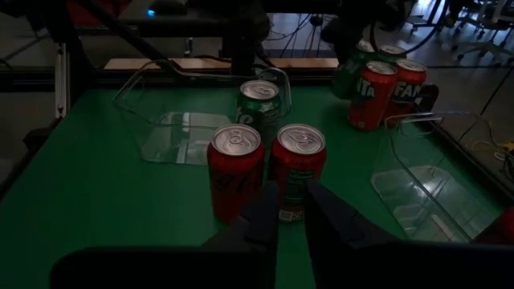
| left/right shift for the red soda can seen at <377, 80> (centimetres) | 19.3 right |
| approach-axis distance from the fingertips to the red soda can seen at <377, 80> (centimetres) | 36.1 |
